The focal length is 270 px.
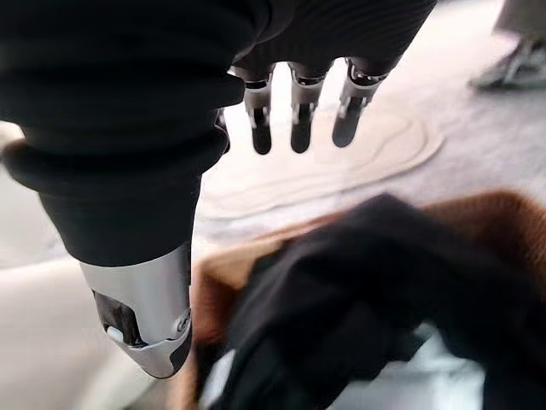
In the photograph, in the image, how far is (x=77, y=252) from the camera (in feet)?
0.231

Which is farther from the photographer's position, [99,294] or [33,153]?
[99,294]

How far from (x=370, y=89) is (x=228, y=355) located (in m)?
0.182

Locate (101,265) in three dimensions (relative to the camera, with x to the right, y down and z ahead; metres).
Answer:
(-0.042, 0.013, 0.072)

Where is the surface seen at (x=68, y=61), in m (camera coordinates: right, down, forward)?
(-0.031, -0.025, 0.044)

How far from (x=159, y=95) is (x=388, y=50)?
0.086 meters

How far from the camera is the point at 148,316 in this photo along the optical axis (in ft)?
0.278

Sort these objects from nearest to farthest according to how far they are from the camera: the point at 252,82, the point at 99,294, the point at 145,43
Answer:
the point at 145,43 → the point at 99,294 → the point at 252,82

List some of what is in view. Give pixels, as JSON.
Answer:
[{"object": "black garment", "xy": [358, 316]}]

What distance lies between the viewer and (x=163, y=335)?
3.60 inches

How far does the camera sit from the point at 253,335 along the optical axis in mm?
180

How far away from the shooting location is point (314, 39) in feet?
0.288

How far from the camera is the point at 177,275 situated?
0.084 meters

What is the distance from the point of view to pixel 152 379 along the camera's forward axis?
0.838ft

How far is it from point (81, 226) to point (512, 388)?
28.3 cm

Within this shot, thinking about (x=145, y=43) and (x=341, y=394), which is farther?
(x=341, y=394)

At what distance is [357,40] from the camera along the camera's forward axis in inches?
3.50

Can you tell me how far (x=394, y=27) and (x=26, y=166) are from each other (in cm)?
10.7
